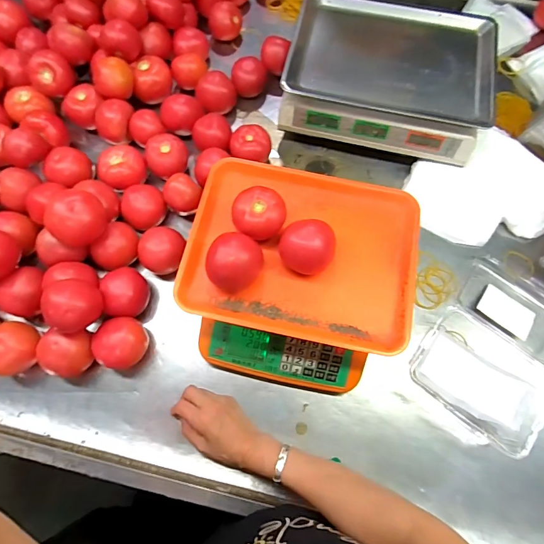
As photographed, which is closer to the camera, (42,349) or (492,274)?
(42,349)

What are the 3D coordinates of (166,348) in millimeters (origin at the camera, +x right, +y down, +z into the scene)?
(-161, 117, 564)

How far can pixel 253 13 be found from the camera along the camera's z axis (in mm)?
822

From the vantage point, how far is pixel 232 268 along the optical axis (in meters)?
0.430

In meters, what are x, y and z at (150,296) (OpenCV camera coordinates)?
(-0.188, 0.038, 0.570)

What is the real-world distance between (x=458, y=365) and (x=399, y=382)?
0.299 feet

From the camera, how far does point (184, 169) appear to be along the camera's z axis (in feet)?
2.110

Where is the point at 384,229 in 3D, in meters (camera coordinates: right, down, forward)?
(0.157, -0.060, 0.513)

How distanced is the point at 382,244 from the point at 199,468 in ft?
1.301

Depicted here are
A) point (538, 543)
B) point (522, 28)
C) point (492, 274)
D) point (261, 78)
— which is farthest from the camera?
point (522, 28)

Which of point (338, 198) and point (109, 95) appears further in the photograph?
point (109, 95)

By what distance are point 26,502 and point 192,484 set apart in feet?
4.052

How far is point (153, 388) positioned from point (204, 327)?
0.126 m

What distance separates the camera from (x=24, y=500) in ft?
4.268

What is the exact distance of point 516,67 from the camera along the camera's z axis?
2.510 feet

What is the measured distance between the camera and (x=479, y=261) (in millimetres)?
613

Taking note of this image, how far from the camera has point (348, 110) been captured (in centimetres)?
62.0

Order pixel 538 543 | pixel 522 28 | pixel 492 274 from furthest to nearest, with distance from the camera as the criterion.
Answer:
pixel 522 28 > pixel 492 274 > pixel 538 543

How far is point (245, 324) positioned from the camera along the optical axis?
0.463 m

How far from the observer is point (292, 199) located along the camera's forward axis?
20.72 inches

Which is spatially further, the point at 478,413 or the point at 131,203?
the point at 131,203

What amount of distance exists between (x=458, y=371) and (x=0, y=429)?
0.663 meters

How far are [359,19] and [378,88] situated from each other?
6.53 inches
